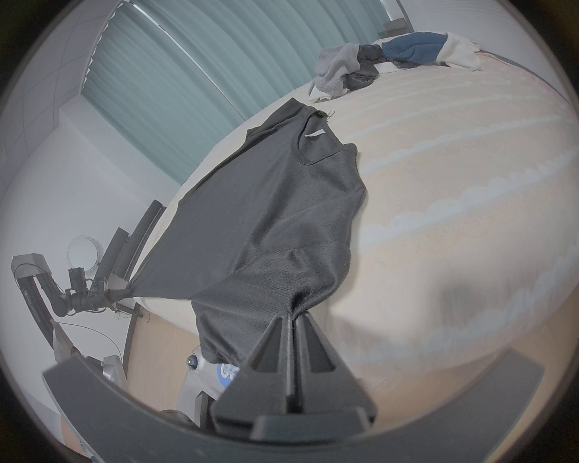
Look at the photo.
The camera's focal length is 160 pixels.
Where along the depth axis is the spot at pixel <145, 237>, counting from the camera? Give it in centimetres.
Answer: 163.0 cm
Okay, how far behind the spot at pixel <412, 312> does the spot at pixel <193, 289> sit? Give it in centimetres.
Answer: 11.6 cm
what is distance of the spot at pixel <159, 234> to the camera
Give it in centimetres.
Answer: 55.3 cm
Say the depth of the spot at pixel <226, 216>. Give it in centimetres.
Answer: 23.5 cm
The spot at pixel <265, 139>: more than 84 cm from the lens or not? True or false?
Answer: false
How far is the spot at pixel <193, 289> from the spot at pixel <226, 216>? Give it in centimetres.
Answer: 11.8 cm
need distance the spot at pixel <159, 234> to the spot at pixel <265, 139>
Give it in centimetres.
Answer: 58.7 cm
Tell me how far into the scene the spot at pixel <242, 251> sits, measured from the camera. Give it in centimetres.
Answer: 16.1 cm
